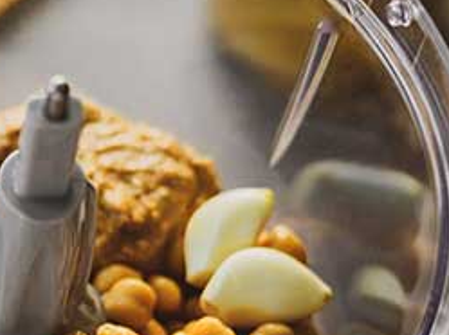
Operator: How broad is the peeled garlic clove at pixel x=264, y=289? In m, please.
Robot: 0.016 m.
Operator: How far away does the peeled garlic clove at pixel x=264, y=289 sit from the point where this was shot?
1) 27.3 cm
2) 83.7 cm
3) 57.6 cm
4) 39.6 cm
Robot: 3) 57.6 cm
